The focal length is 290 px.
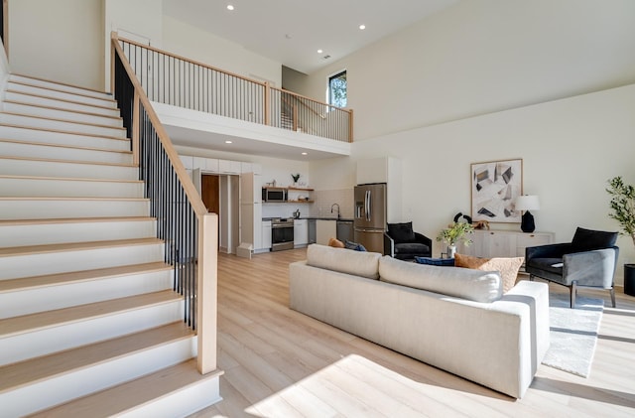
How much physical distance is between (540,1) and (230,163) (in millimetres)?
6775

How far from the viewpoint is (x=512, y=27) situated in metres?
5.32

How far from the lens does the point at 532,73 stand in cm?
514

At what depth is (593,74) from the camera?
4.61 metres

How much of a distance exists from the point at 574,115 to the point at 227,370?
5964mm

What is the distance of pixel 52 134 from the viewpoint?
3.10 meters

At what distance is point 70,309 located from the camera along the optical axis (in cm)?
189

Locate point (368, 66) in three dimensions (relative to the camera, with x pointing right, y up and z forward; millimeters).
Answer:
(1355, 3789, 7773)

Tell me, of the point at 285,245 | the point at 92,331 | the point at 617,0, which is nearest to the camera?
the point at 92,331

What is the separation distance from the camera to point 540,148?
497cm

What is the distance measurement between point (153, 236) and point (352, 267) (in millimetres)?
1899

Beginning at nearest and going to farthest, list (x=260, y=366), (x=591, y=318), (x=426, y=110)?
(x=260, y=366) → (x=591, y=318) → (x=426, y=110)

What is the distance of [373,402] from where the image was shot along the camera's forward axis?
185 centimetres

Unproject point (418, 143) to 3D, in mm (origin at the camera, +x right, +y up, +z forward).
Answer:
(2260, 1470, 6578)

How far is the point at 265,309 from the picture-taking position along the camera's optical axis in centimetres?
347

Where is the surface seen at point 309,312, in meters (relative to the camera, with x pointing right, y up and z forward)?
(-0.09, -1.14, 3.23)

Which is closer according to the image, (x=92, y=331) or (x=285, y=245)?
(x=92, y=331)

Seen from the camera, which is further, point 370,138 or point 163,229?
point 370,138

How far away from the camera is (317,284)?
10.2 feet

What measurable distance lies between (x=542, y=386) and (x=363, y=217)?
5.08 metres

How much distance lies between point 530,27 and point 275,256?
6693 mm

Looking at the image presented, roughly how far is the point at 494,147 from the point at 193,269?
223 inches

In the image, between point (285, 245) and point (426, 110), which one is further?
point (285, 245)
